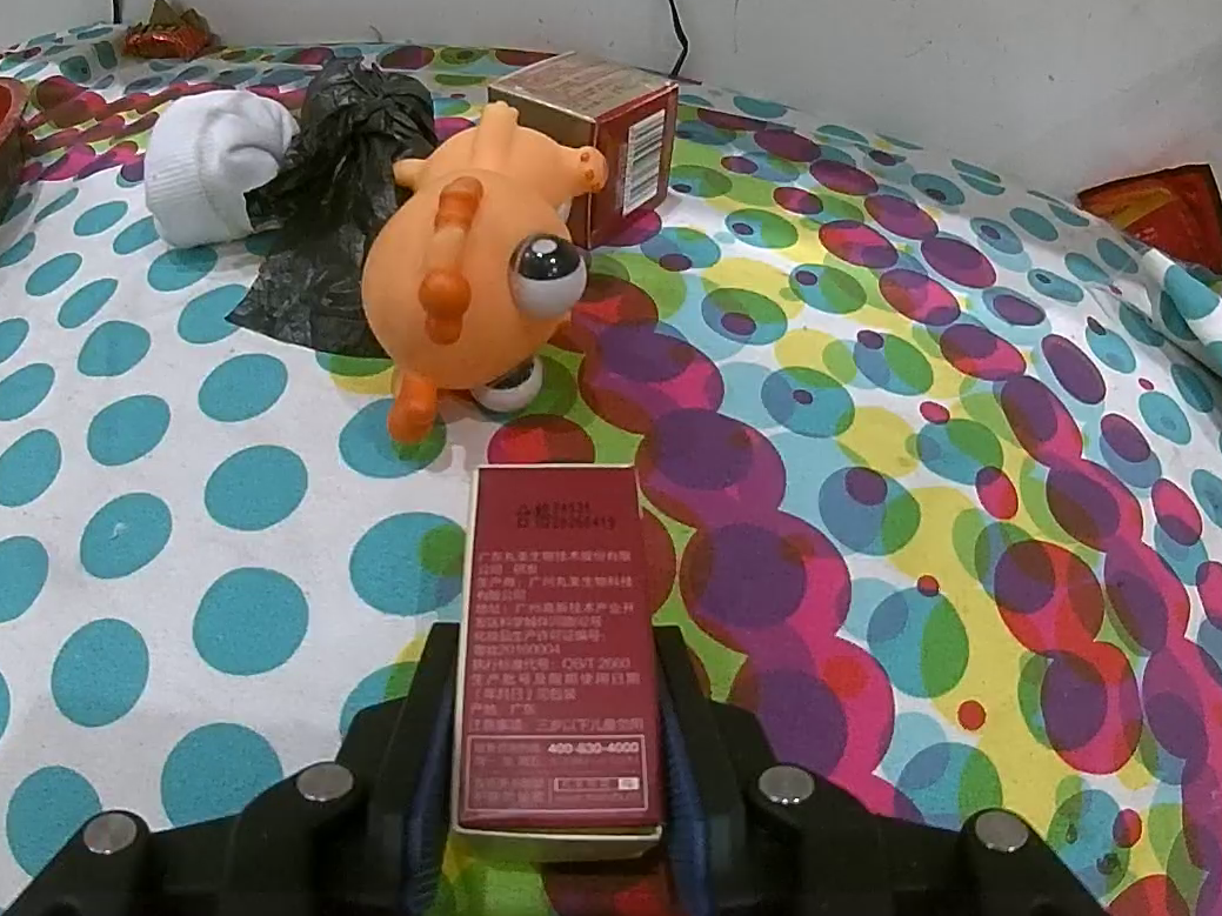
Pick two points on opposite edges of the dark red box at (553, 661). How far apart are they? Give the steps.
Physical size ≈ 2.8 cm
Opposite edges: (459, 661), (656, 661)
Size in the image = 656 - 459 = 197 px
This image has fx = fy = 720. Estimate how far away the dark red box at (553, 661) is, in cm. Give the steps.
Depth = focal length · physical size / size in the image = 720 · 2.8 / 197 = 10.2 cm
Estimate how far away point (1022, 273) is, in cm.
22.0
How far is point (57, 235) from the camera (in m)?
0.23
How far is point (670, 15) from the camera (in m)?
0.29
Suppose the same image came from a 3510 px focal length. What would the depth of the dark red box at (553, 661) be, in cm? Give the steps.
Depth = focal length · physical size / size in the image = 3510 · 2.8 / 197 = 49.9 cm
